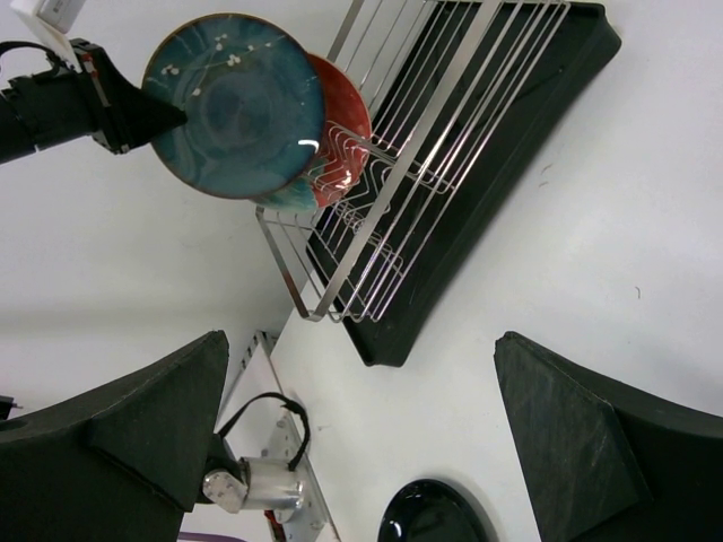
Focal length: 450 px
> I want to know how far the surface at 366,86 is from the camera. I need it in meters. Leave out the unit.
0.65
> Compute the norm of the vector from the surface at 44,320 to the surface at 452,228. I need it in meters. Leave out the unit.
0.71
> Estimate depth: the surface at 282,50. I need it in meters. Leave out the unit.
0.51
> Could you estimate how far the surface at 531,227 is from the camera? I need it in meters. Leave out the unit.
0.43
